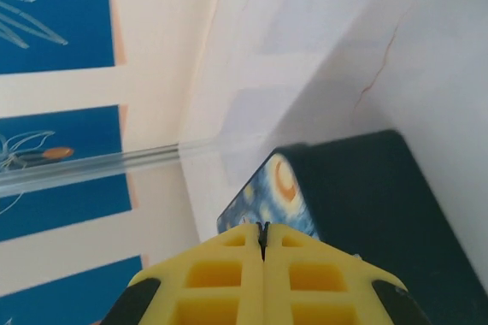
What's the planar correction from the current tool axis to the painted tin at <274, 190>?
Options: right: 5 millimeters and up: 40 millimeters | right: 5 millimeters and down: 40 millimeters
right: 5 millimeters and down: 40 millimeters
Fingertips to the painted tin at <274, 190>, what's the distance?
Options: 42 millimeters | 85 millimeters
85 millimeters
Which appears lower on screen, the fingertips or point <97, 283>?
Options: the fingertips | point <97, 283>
point <97, 283>
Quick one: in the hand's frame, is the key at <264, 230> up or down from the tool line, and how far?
Up: 10 millimeters.
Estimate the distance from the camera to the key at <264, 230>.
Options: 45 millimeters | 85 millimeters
85 millimeters
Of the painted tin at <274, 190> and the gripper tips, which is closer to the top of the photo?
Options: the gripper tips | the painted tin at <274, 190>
the painted tin at <274, 190>
